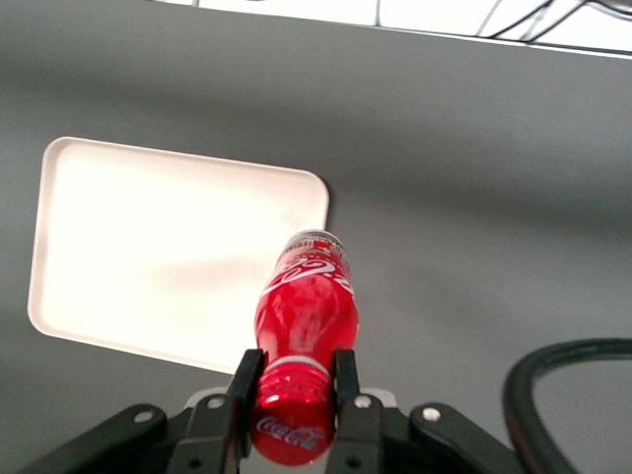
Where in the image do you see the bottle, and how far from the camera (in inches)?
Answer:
(305, 313), 6 inches
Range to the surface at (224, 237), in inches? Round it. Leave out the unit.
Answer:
20
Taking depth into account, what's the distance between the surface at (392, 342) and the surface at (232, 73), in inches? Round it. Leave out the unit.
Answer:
15
